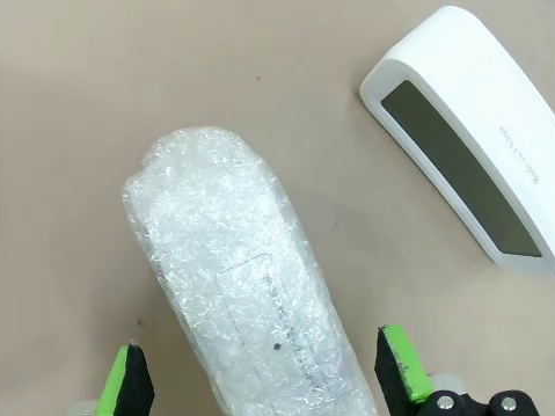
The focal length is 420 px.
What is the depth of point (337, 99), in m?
0.22
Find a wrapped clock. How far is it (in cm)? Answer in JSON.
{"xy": [247, 360], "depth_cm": 14.6}
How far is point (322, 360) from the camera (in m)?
0.15
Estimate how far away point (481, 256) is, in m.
0.22
